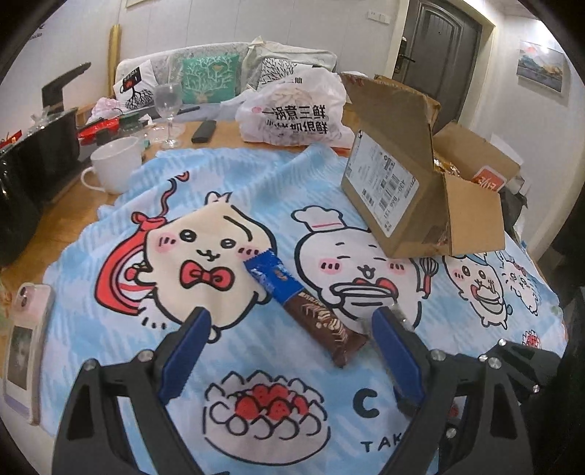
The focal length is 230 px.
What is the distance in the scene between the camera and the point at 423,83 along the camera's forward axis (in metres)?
1.358

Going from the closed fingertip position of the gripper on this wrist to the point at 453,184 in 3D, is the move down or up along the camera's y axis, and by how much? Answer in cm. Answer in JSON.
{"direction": "up", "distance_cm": 9.0}

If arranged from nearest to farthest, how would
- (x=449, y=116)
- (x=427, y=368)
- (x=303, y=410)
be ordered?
(x=427, y=368)
(x=303, y=410)
(x=449, y=116)

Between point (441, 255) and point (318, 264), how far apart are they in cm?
18.5

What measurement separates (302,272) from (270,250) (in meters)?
0.038

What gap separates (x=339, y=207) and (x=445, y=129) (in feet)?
0.776

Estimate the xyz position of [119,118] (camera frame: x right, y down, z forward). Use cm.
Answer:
(-29.3, -21.9, 24.8)

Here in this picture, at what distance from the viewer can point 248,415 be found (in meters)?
0.110

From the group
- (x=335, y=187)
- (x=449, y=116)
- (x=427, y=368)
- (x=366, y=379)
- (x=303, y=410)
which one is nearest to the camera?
(x=427, y=368)

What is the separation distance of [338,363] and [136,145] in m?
0.345

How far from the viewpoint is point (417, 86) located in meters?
1.390

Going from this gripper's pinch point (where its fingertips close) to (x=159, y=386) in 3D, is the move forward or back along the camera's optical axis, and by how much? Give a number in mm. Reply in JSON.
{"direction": "back", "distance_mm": 74}

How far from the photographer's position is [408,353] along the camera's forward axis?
74mm

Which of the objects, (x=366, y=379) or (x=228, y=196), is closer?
(x=366, y=379)

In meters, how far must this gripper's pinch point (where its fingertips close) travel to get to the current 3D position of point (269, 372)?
0.052

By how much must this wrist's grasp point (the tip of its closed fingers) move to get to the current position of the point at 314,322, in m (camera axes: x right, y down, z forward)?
(0.017, 0.020, 0.025)

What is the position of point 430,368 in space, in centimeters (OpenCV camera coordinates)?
(5.3, 4.6, 6.4)

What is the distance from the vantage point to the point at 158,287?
0.539ft

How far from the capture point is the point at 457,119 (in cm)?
150.4

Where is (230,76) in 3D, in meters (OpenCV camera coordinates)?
(-0.405, -1.135, 1.124)

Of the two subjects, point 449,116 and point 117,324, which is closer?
point 117,324

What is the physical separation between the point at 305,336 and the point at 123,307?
0.497ft

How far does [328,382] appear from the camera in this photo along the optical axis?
0.134 m

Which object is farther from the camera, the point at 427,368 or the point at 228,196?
the point at 228,196

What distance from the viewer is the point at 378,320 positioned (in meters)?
0.108

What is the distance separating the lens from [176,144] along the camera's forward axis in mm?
382

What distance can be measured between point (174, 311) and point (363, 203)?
24.2cm
